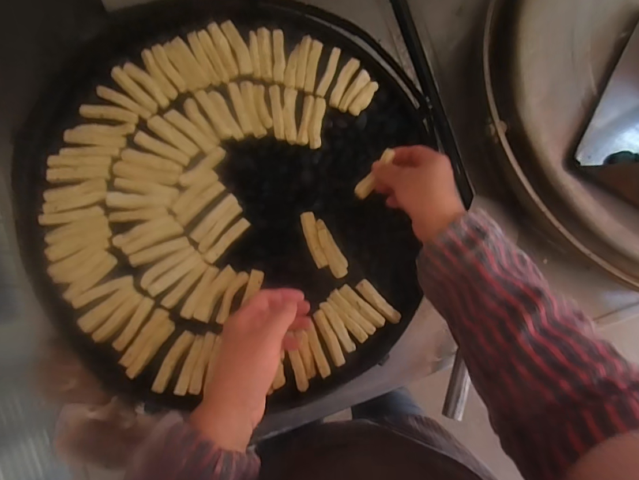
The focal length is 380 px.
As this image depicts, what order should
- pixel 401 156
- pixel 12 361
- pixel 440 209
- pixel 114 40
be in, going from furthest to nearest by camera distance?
pixel 12 361 > pixel 114 40 > pixel 401 156 > pixel 440 209

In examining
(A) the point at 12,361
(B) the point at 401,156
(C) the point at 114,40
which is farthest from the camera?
(A) the point at 12,361

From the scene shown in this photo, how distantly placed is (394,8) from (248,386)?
616mm

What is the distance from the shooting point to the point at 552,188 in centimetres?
49.1

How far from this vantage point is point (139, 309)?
47.7cm

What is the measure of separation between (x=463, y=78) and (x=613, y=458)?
1.798ft

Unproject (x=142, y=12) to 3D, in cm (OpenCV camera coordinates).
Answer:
(-24.0, -30.8, 51.3)

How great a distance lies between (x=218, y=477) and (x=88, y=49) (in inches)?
21.54

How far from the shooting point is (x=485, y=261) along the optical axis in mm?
334

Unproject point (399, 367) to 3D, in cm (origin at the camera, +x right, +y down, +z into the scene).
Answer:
(11.7, 18.8, 55.4)

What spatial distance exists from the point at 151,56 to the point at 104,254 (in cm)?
28.0

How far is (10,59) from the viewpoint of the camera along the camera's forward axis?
545 mm

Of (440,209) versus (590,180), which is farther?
(590,180)

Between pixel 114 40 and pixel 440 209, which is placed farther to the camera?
pixel 114 40

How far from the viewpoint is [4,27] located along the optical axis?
0.549 meters

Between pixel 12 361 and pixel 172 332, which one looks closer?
pixel 172 332

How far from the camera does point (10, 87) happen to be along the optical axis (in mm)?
544

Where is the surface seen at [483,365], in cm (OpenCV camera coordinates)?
(14.6, 11.1, 33.5)

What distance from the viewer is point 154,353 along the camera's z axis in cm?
47.0

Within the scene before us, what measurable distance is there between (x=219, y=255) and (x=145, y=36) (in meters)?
0.323

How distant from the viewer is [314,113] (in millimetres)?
527

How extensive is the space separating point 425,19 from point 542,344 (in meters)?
0.554

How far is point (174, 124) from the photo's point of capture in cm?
51.5
